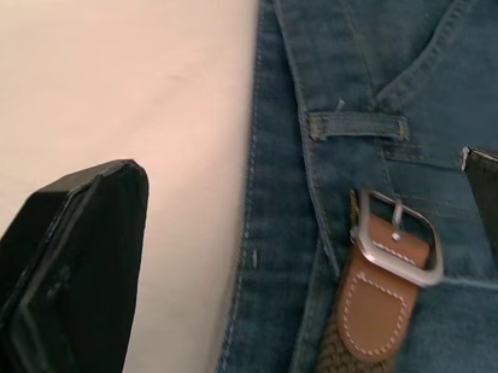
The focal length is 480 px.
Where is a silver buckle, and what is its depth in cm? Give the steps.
Position in the image: (425, 278)
Endpoints: (359, 218), (441, 259)
Size in pixels = sqrt((441 - 359)**2 + (259 - 218)**2) = 92 px
Real size ~ 4.1 cm
Distance = focal length * real size / size in pixels = 480 * 4.1 / 92 = 21.4 cm
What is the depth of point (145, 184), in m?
0.102
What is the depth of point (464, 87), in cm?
29.2
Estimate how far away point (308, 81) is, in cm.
25.7
